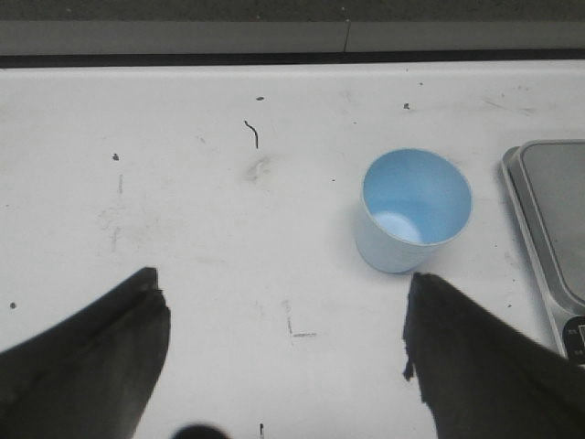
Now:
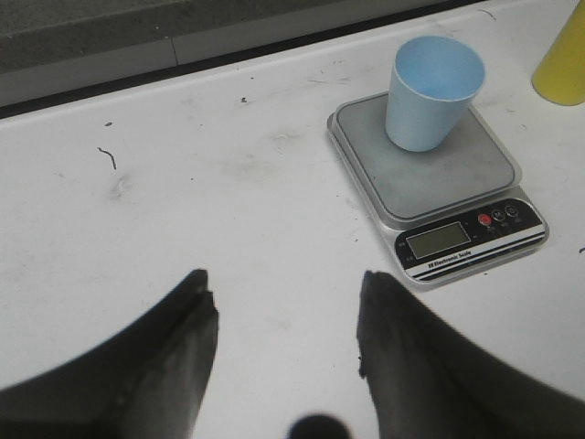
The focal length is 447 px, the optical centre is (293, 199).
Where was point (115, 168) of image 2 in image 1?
[257, 148]
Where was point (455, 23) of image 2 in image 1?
out of view
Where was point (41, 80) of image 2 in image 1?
[207, 36]
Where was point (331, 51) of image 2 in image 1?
[517, 74]
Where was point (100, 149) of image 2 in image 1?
[246, 123]
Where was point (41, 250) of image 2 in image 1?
[168, 213]
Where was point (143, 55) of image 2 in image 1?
[314, 33]
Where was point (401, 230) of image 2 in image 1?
[574, 314]
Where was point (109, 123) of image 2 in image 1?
[260, 98]
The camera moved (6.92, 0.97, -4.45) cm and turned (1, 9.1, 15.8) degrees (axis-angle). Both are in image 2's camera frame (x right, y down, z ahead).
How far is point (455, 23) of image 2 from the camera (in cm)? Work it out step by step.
Same point in image 1: out of view, so can't triangulate
Depth by eye ≈ 59.0 cm
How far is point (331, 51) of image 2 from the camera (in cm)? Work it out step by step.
Same point in image 1: (517, 74)
Lens distortion: small
With the camera's turn undone = (517, 74) rotated by (-1, -9.1, -15.8) degrees = (396, 46)
Shift in x = 396 - 331 = 65 px
Pixels from centre = 396 - 293 = 103 px
Depth = (focal length * move right - pixels from centre * move ahead) / shift = (447 * 6.92 - 103 * (-4.45)) / 65 = (3093.24 - (-458.35)) / 65 = 3551.59 / 65 = 54.6 cm
